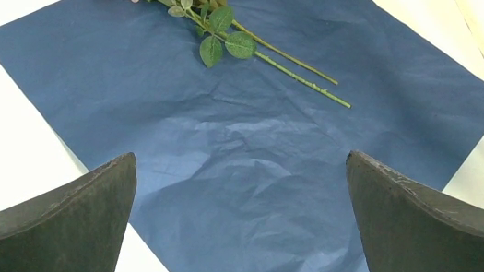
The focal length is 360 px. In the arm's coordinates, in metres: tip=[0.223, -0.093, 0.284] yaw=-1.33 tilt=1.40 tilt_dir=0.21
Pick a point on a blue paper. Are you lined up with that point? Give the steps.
Blue paper: pixel (243, 210)
Going straight down, the gripper lands at: (200, 260)
Gap right in the image ≈ 0.048 m
Gap up in the image ≈ 0.055 m
Image right, in the arm's axes = (cos(yaw), sin(yaw)) = (cos(-1.33), sin(-1.33)) = (0.238, -0.971)
Image up, in the arm's axes = (-sin(yaw), cos(yaw)) = (0.971, 0.238)
Move = gap right × image right + gap up × image up = 0.048 × (0.238, -0.971) + 0.055 × (0.971, 0.238) = (0.065, -0.034) m
New position = tip + move = (0.223, -0.093) + (0.065, -0.034) = (0.288, -0.127) m
Distance to move = √(0.065² + (-0.034)²) = 0.073 m
Lined up (within 0.02 m)? 0.073 ≥ 0.02, so no
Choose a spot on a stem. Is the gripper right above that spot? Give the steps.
Stem: pixel (237, 24)
Going straight down, the gripper lands at: (200, 260)
Gap right in the image ≈ 0.036 m
Gap up in the image ≈ 0.332 m
Image right, in the arm's axes = (cos(yaw), sin(yaw)) = (cos(-1.33), sin(-1.33)) = (0.238, -0.971)
Image up, in the arm's axes = (-sin(yaw), cos(yaw)) = (0.971, 0.238)
Move = gap right × image right + gap up × image up = 0.036 × (0.238, -0.971) + 0.332 × (0.971, 0.238) = (0.331, 0.044) m
New position = tip + move = (0.223, -0.093) + (0.331, 0.044) = (0.554, -0.049) m
Distance to move = √(0.331² + 0.044²) = 0.334 m
Lined up (within 0.02 m)? 0.334 ≥ 0.02, so no
